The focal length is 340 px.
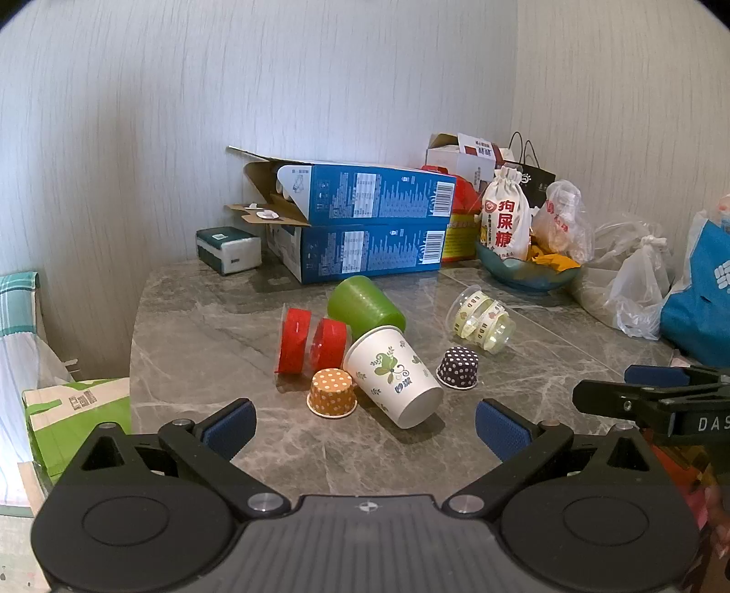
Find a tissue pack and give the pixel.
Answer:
[227, 251]

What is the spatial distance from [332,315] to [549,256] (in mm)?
430

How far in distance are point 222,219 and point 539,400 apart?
0.685 meters

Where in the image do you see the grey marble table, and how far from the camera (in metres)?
(191, 329), 0.419 metres

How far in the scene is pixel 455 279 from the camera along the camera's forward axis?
2.177 feet

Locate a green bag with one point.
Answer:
[77,410]

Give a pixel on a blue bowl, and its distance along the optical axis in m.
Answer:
(524, 273), 0.592 m

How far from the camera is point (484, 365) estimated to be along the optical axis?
400 mm

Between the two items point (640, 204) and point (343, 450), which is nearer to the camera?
point (343, 450)

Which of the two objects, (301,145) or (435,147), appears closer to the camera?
(301,145)

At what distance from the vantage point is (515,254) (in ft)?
1.954

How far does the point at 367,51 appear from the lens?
64.2 cm

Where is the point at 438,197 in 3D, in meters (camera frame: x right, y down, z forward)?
(0.143, -0.247, 0.621)

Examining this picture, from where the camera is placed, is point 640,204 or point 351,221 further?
point 640,204

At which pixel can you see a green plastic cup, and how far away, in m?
[365,308], 0.393 m

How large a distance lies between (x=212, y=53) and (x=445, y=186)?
57.1 centimetres

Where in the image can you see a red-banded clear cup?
(317, 340)

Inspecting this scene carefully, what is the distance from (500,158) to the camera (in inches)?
33.82

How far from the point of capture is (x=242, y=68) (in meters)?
0.532

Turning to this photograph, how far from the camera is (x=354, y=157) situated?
0.775 m

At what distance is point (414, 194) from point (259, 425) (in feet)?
1.591

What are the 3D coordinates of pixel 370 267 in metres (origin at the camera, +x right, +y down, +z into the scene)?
(0.011, -0.104, 0.621)

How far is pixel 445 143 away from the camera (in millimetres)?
838
